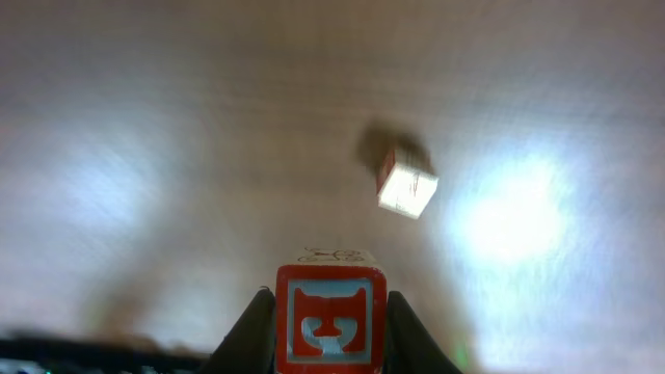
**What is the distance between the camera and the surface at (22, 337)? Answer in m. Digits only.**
0.444

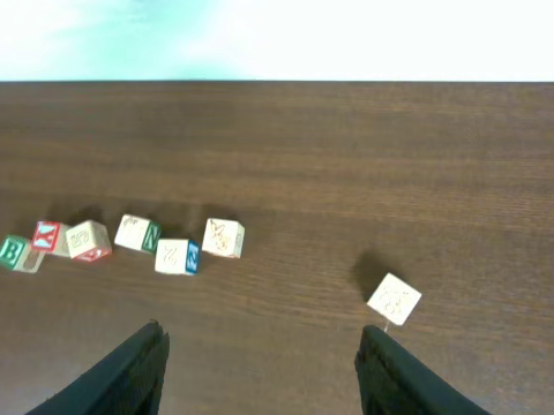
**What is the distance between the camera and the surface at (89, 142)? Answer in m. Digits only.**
0.437

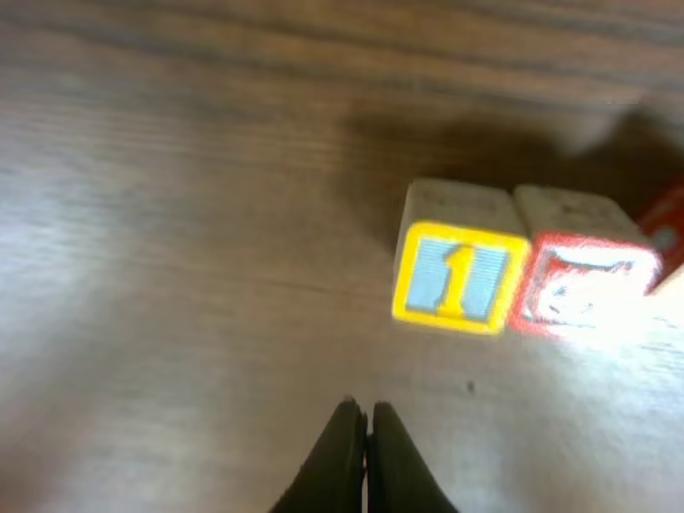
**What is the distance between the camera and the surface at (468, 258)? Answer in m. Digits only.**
0.115

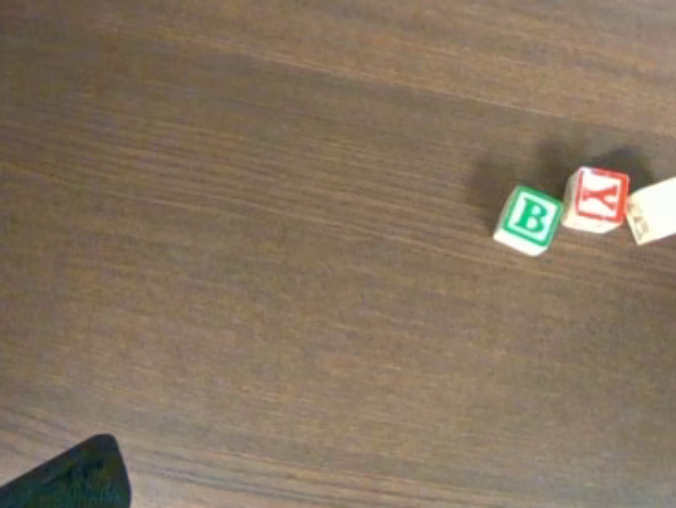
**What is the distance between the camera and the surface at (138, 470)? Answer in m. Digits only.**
0.374

